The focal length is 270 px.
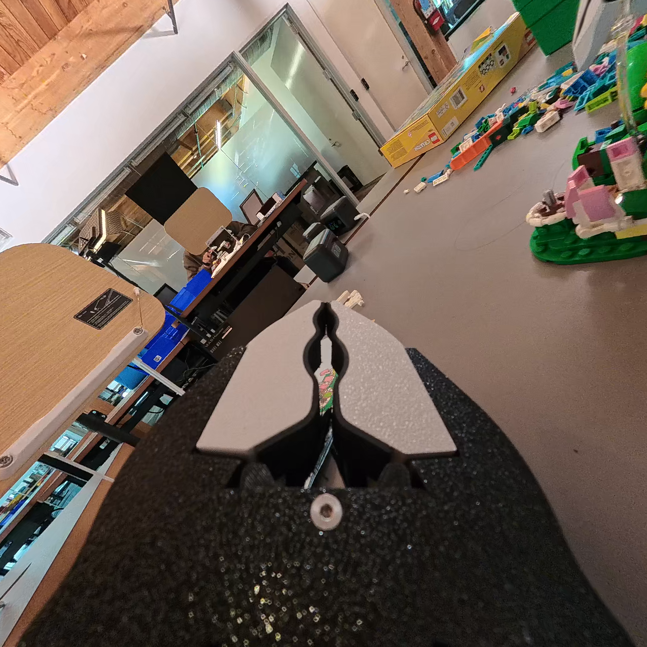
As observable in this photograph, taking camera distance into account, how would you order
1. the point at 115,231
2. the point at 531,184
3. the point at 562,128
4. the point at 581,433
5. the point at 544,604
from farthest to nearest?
the point at 115,231 > the point at 562,128 > the point at 531,184 > the point at 581,433 > the point at 544,604

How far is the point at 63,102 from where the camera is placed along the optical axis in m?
2.815

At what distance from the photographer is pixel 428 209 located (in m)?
0.365

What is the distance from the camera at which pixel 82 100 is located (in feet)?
9.553

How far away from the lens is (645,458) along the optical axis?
0.090 metres

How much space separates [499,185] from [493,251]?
10.9 cm

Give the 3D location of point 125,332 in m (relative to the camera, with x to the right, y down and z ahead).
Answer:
(-0.304, 0.013, 0.417)

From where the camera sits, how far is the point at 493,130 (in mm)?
340

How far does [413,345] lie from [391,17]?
573.1cm

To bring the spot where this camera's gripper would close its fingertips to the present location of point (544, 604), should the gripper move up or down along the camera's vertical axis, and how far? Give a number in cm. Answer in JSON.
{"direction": "down", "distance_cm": 5.0}

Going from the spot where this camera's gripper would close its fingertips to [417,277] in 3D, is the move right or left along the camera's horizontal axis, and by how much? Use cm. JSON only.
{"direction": "right", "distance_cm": 9.3}

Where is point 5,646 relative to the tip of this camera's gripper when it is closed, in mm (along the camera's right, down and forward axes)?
(-328, 342, 136)

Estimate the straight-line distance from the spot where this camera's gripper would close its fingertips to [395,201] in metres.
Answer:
0.430

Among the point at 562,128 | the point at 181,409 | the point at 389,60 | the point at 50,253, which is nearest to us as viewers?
the point at 181,409

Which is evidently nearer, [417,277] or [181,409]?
[181,409]

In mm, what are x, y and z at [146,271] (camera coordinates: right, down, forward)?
(-2245, -664, 3441)

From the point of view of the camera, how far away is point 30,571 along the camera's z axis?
0.421 m

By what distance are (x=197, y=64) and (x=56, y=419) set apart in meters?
4.460

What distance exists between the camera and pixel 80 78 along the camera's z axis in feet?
9.265

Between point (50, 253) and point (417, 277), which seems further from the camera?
point (50, 253)

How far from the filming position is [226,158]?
3601 mm

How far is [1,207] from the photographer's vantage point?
2.843 meters

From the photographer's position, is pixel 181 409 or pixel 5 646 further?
pixel 5 646

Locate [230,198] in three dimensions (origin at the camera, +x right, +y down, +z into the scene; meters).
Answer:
(-1.254, -1.693, 3.681)

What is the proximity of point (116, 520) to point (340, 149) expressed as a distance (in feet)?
18.809

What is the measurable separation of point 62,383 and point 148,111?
4.116m

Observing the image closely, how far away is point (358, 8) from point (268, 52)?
1366mm
